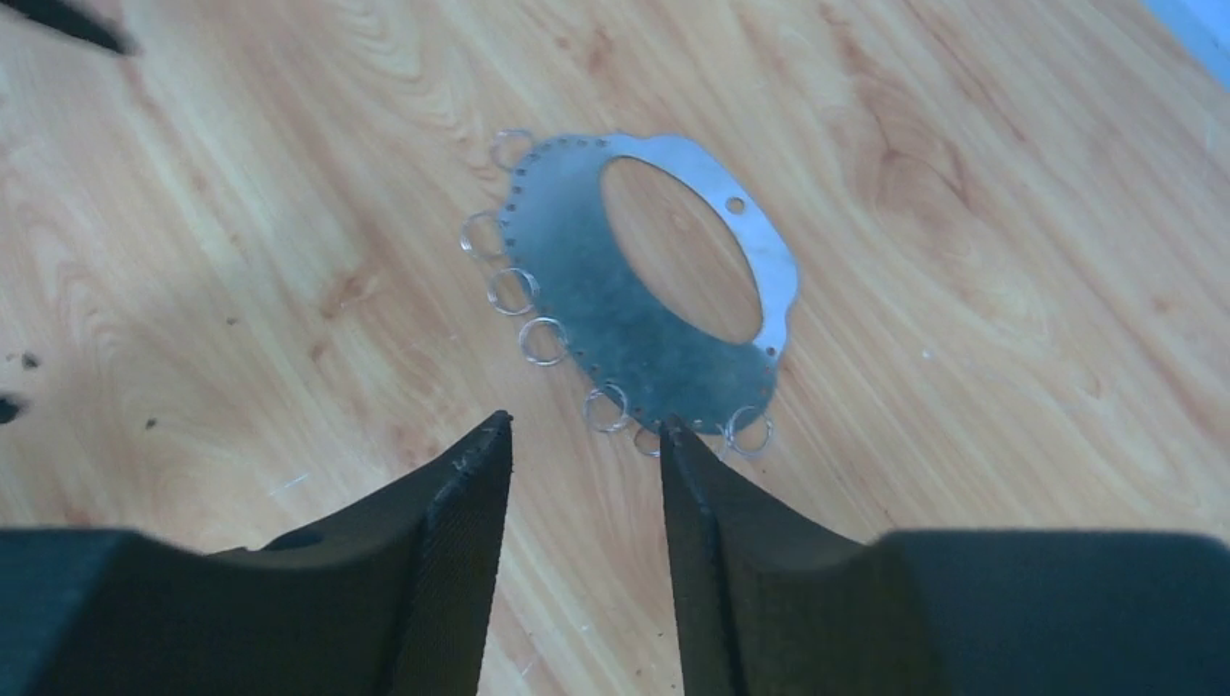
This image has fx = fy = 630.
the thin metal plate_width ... 0.115 m
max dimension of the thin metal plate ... 0.171 m
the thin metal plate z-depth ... 0.299 m
